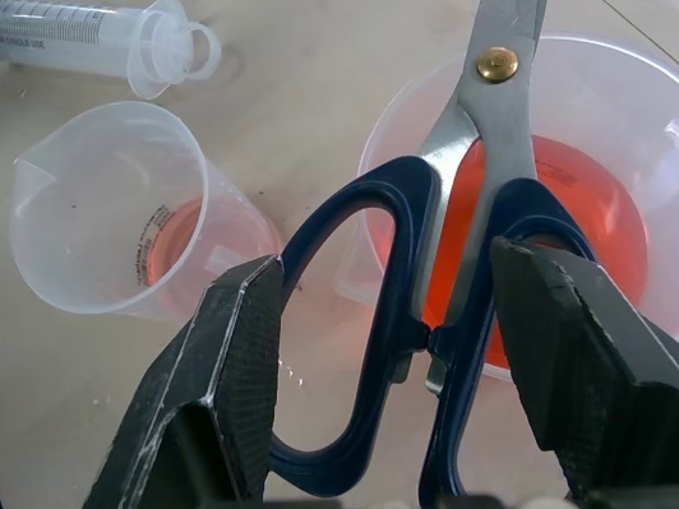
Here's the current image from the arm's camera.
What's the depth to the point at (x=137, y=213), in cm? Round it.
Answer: 22
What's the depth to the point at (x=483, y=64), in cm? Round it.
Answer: 11
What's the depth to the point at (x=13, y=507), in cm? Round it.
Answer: 23
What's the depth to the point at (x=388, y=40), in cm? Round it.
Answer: 26
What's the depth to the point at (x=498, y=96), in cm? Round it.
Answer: 11
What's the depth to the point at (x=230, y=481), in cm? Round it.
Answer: 7
